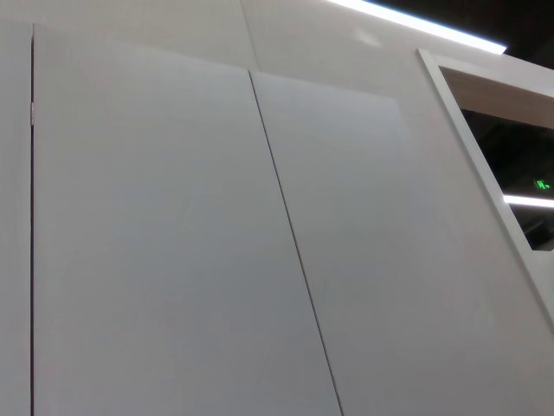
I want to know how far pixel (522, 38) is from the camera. 3.714 metres
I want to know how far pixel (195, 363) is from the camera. 0.651 metres
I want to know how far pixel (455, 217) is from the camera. 1.124 metres
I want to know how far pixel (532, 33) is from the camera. 3.690 metres
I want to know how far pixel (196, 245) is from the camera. 0.739 metres
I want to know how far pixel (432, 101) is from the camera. 1.345 metres
